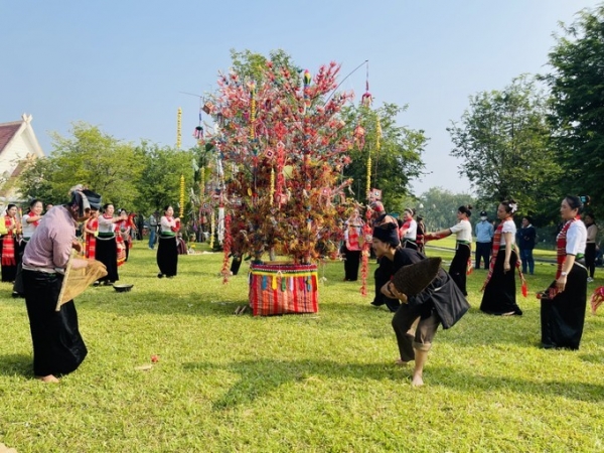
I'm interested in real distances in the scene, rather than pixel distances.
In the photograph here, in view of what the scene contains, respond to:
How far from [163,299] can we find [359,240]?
12.6 ft

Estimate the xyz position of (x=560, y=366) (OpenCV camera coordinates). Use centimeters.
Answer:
(280, 152, 512)

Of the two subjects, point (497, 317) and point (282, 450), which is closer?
point (282, 450)

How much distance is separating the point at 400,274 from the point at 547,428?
1.65m

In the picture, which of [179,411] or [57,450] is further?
[179,411]

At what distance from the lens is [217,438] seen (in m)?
3.40

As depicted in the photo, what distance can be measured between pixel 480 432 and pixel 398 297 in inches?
53.5

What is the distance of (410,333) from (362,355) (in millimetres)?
697

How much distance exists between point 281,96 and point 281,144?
93 cm

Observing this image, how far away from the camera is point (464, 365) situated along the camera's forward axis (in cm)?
509

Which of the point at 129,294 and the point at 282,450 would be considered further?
the point at 129,294

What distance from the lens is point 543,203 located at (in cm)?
1748

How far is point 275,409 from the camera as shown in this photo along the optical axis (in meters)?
3.90

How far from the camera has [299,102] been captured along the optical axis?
7.53 metres

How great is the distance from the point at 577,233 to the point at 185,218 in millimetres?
22392

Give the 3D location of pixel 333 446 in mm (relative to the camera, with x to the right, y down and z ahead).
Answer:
(221, 1532, 3281)

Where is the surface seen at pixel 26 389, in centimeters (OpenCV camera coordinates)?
(-249, 147, 426)

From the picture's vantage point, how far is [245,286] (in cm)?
1076

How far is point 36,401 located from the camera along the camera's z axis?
13.1ft

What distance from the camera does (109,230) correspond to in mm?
10766

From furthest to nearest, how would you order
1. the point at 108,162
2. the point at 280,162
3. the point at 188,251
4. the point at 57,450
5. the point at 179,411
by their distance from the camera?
the point at 108,162, the point at 188,251, the point at 280,162, the point at 179,411, the point at 57,450

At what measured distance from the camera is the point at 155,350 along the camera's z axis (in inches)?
215

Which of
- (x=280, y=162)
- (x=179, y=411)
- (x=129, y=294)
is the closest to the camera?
(x=179, y=411)
